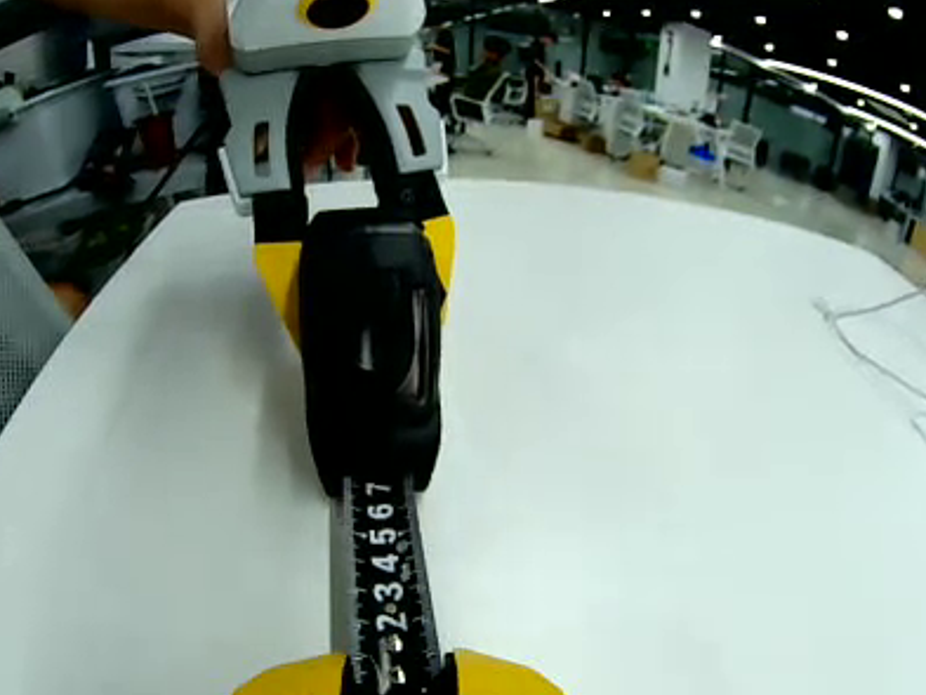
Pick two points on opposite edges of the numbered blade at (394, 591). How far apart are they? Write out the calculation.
Real span ≈ 2.2 cm
Endpoints: (346, 599), (428, 587)
Apparent span = √((428 - 346)² + (599 - 587)²) = 83 px
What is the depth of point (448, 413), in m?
0.211
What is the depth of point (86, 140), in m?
0.911
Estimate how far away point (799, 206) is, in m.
3.085
